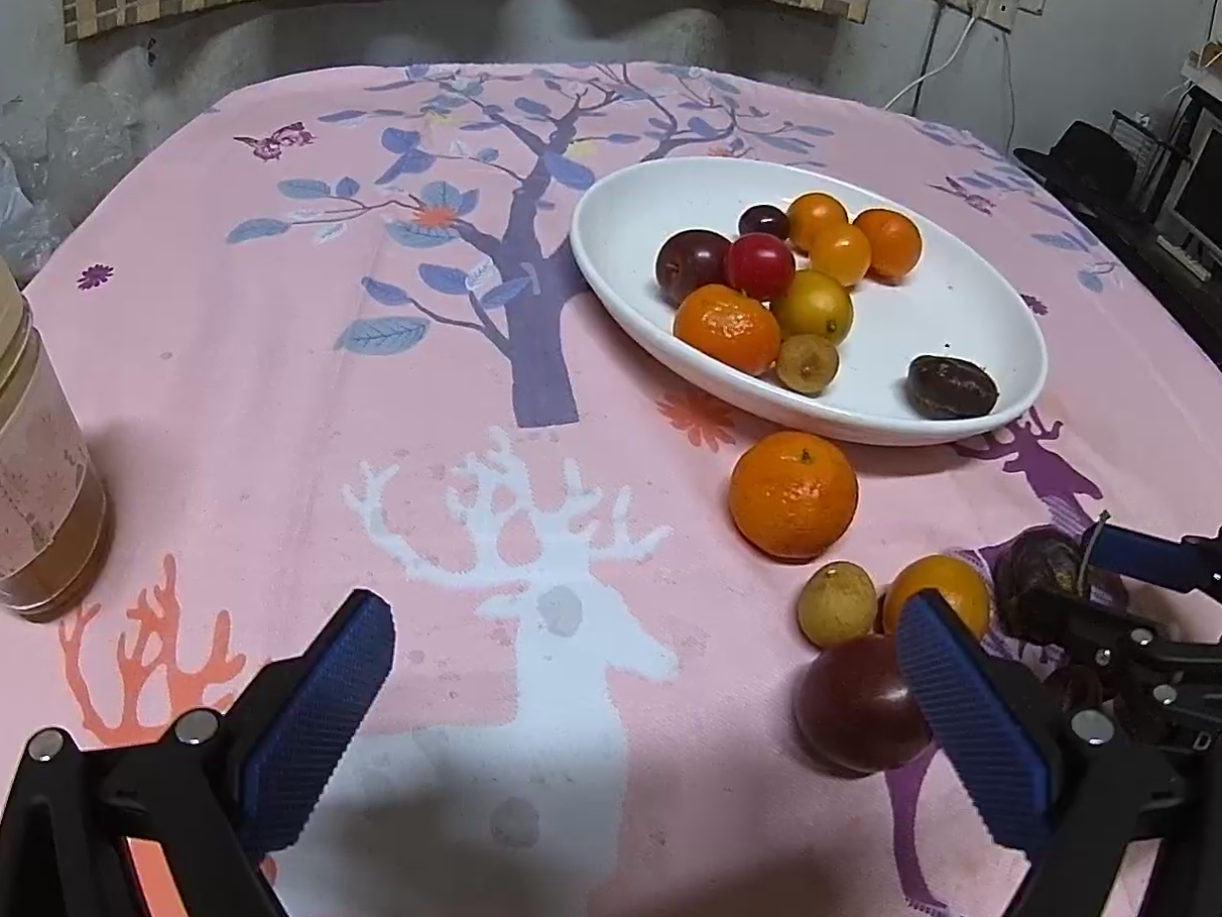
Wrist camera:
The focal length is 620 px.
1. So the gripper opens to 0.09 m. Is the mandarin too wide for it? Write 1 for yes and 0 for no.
0
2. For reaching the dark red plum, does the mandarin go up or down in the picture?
Down
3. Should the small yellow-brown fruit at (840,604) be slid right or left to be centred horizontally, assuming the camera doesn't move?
Left
